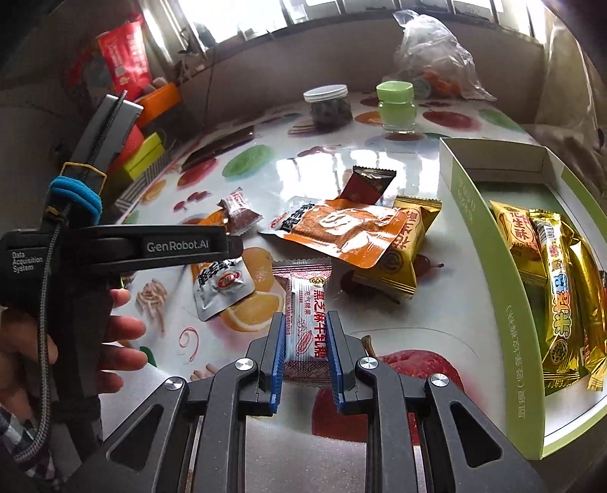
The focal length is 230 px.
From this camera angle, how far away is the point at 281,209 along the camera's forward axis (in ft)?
0.719

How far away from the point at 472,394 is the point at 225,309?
0.564 feet

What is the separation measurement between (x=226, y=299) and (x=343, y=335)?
0.105 meters

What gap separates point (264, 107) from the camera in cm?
54.9

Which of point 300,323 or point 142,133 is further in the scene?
point 142,133

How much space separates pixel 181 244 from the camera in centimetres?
9.9

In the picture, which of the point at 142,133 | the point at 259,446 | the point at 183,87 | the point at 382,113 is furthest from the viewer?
the point at 183,87

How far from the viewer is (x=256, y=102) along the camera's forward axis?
53.9 cm

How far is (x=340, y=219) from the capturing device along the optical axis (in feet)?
0.525

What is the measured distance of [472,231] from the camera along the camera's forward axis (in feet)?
0.441

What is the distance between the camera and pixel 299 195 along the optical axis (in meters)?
0.225

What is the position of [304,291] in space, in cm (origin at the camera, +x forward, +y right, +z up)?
(12.1, 0.1, -1.7)

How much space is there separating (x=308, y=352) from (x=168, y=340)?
132mm

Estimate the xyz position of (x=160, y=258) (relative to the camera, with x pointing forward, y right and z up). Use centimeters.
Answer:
(8.7, -6.1, 0.0)

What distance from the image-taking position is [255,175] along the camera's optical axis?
281mm

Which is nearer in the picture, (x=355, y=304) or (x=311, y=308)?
(x=311, y=308)

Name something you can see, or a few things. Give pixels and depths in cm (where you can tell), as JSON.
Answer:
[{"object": "green-sided box", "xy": [504, 303]}, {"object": "slim sesame candy bar", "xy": [305, 322], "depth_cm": 11.1}, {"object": "worktop", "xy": [379, 303], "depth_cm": 13.4}]

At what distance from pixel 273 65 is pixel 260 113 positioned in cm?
15.0
